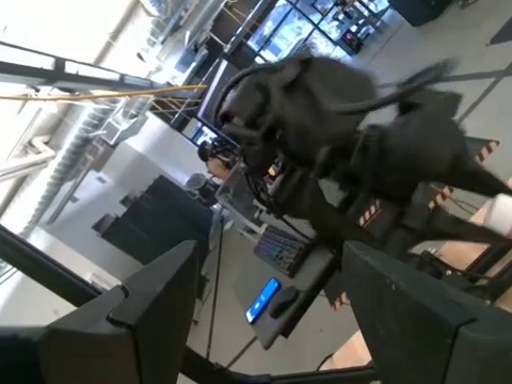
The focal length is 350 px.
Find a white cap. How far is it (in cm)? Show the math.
Location: (506, 204)
Opposite edges: (494, 230), (511, 197)
Size in pixels = √((511 − 494)² + (230 − 197)²) = 37 px
Actual size ≈ 3.1 cm
Distance from the camera = focal length × actual size ÷ size in pixels = 350 × 3.1 ÷ 37 = 29.3 cm
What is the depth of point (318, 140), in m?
0.27
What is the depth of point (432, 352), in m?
0.07
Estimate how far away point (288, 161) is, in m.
0.34
